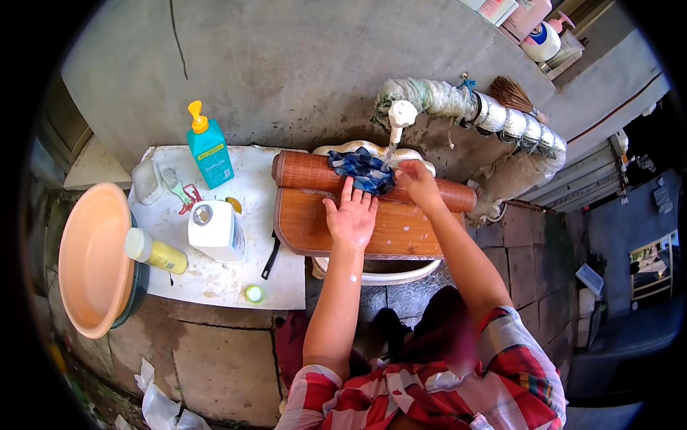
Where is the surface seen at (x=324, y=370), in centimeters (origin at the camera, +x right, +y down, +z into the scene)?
(-5.7, 23.2, 28.0)

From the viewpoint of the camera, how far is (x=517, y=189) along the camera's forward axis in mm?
670

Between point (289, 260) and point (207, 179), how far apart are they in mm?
290

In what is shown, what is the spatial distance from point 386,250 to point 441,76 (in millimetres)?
443

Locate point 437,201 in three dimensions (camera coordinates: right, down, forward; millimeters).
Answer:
(145, -35, 399)

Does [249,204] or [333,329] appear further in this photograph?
[249,204]

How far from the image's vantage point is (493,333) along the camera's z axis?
0.26 metres

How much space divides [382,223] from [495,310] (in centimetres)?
36.0

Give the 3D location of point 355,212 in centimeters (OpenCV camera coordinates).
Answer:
(-1.1, -1.4, 43.8)

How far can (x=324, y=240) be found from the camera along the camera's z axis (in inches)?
19.54

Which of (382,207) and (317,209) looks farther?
(382,207)

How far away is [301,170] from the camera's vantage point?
47.1 centimetres

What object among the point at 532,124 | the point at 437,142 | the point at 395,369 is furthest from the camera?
the point at 437,142

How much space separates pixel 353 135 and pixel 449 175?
46.2cm

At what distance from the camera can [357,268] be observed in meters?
0.38

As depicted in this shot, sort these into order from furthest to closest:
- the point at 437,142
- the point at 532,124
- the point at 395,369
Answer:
the point at 437,142 → the point at 532,124 → the point at 395,369

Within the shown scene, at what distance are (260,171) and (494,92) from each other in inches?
25.13

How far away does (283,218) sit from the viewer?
1.582 ft

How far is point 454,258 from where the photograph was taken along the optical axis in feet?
1.24

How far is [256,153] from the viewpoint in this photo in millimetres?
574

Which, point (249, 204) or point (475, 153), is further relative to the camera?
point (475, 153)

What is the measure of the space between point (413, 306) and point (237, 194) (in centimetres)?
90.7

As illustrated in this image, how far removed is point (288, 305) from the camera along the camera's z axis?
473 millimetres
